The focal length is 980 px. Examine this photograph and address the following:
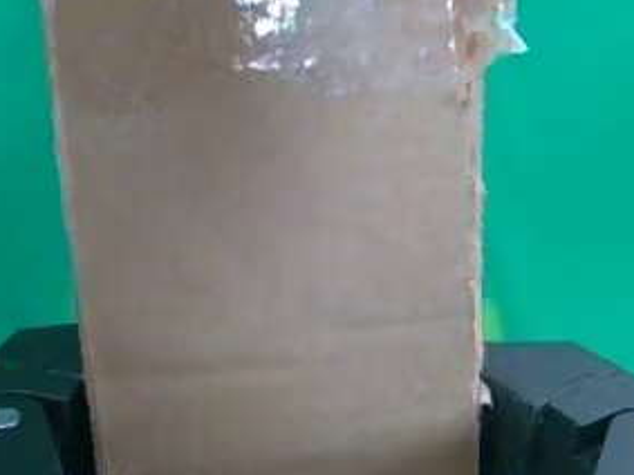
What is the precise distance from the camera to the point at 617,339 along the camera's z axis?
0.57m

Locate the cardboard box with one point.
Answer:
(278,238)

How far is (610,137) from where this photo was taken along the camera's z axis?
561 millimetres

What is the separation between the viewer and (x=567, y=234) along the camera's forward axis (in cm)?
55.7

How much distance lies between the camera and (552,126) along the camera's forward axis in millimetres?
552
